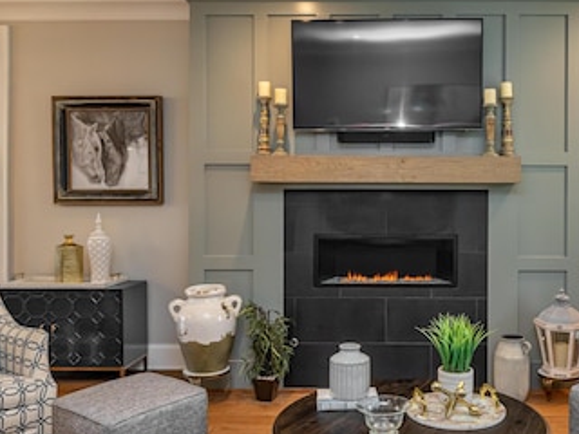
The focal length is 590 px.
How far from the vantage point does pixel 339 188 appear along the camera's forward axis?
3.94 metres

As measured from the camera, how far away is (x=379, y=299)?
153 inches

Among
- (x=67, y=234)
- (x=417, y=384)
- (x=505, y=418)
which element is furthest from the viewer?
(x=67, y=234)

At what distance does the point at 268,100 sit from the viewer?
13.0ft

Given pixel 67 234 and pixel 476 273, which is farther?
pixel 67 234

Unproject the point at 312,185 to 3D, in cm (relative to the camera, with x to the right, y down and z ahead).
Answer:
(16, -21, 392)

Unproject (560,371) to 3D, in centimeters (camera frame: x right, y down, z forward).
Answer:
(167, 96, 344)

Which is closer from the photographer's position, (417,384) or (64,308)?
(417,384)

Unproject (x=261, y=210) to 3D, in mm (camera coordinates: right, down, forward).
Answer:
(-167, -44, 4063)

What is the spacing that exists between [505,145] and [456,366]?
1.93 meters

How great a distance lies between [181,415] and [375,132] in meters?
2.21

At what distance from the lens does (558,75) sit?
3686mm

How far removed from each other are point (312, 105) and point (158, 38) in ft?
4.66

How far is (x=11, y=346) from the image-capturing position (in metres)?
3.03

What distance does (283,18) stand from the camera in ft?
13.1

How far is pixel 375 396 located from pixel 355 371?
14cm

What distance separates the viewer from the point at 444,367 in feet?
7.56

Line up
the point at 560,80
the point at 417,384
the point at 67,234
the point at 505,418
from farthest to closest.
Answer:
the point at 67,234, the point at 560,80, the point at 417,384, the point at 505,418

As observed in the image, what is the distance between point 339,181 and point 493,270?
1.18 meters

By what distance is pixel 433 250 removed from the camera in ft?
13.1

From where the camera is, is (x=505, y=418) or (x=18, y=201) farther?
(x=18, y=201)

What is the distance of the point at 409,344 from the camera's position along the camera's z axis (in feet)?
12.6

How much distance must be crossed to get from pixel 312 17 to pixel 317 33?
0.52 ft
